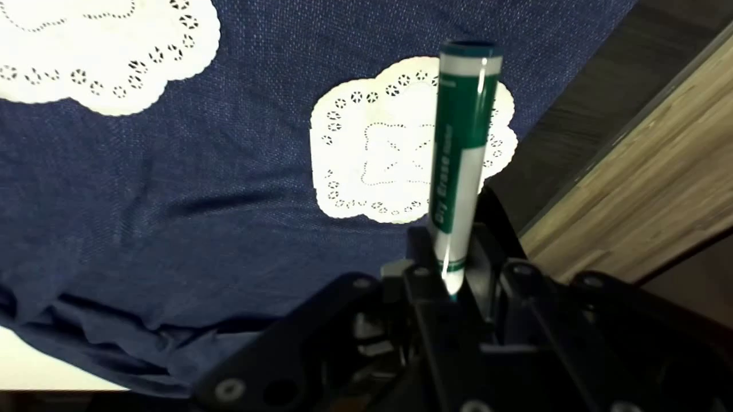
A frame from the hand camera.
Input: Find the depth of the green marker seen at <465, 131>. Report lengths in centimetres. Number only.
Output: 13.5
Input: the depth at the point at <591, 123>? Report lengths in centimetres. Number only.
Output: 168.8
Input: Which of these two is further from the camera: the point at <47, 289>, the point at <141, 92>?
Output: point at <47, 289>
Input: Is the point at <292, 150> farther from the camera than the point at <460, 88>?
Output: yep
